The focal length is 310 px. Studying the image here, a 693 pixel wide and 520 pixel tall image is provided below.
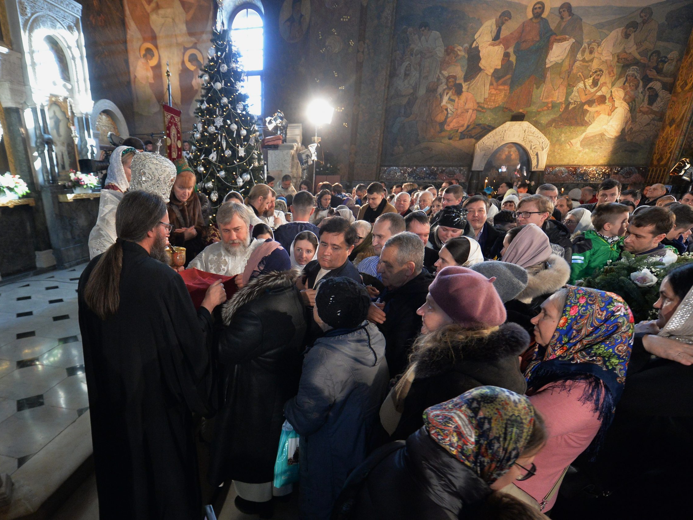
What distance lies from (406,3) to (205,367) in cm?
1574

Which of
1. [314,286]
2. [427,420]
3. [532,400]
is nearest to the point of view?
[427,420]

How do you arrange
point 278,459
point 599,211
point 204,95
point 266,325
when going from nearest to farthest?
point 266,325, point 278,459, point 599,211, point 204,95

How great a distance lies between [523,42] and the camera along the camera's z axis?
13070mm

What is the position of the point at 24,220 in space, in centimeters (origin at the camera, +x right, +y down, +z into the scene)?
(-717, -86, 672)

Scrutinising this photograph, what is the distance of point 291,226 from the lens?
11.0ft

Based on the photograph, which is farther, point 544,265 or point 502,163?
point 502,163

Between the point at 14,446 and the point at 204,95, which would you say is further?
the point at 204,95

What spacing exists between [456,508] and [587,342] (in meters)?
1.00

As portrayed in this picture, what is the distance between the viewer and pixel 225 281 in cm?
204

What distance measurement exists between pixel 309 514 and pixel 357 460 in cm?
48

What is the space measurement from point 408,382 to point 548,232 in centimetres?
297

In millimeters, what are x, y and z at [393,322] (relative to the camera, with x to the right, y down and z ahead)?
(295, 409, 2042)

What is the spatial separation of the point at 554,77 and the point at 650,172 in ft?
18.0

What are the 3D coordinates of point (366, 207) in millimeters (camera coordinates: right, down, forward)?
(317, -874, 5272)

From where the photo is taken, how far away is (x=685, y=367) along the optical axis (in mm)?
1424

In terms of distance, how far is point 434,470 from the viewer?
0.79 metres

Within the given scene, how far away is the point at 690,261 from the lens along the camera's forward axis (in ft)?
6.84

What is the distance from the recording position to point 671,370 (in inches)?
56.7

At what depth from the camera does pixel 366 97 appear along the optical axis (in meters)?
13.2

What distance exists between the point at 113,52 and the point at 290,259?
50.4 ft

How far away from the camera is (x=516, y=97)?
13482 mm

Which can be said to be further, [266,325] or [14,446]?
[14,446]
